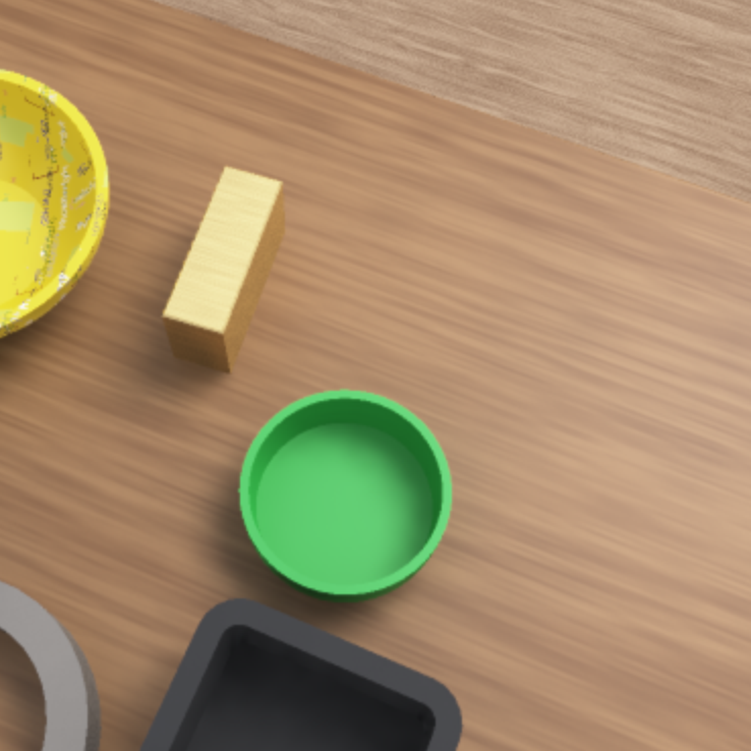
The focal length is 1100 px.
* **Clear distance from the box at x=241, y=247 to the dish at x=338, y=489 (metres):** 0.03
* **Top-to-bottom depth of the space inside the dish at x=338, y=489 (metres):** 0.02
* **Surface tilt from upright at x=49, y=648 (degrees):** 90
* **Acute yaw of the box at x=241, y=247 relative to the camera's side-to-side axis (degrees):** 73
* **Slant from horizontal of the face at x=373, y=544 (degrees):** 0
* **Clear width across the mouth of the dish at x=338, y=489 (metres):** 0.07
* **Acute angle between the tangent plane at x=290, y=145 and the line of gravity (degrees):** 90
